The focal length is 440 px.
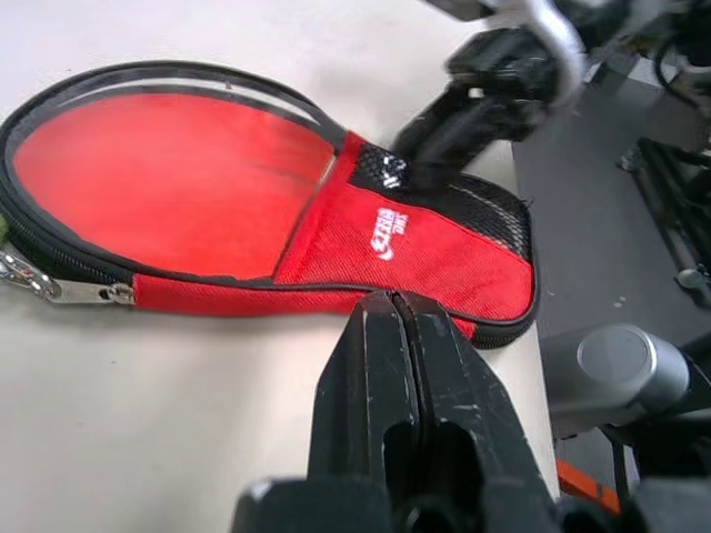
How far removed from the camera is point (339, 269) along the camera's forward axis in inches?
7.66

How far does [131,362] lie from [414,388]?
136mm

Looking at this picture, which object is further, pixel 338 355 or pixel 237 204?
pixel 237 204

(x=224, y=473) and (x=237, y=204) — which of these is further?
(x=237, y=204)

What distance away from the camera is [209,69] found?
0.272m

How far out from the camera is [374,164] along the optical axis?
24.0cm

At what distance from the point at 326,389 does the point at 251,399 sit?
10.4cm

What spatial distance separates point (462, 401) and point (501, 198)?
0.691 feet

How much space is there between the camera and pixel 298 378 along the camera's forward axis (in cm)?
17.4

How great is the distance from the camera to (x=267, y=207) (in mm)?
216

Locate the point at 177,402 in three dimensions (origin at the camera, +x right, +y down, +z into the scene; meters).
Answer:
(-0.064, 0.048, 0.159)

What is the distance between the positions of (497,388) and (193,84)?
10.71 inches

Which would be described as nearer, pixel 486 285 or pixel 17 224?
pixel 17 224

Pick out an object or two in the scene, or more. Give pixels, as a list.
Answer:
- table tennis paddle (168,179)

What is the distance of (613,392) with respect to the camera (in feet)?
1.203

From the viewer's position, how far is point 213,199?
0.699ft

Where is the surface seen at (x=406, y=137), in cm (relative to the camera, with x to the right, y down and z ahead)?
(3.2, -8.1, 26.3)

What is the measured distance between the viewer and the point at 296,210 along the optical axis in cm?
21.7
